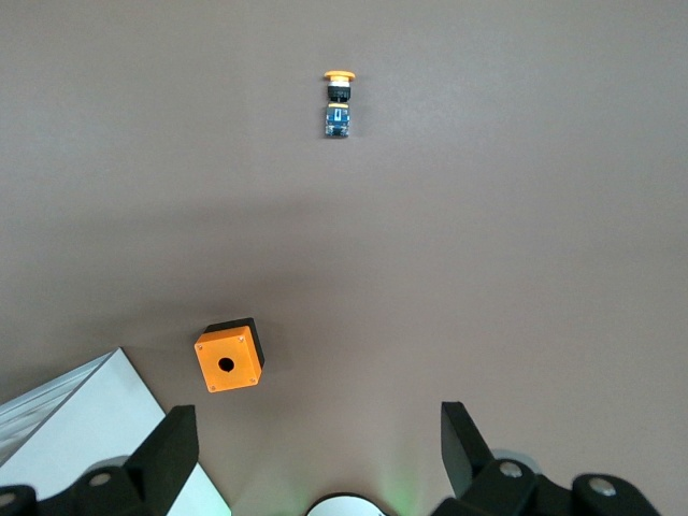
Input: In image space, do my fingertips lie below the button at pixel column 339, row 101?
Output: yes
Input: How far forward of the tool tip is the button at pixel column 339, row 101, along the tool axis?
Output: 377 mm
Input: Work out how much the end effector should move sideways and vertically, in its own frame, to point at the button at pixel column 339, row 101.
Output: 5 mm to the right; 213 mm up
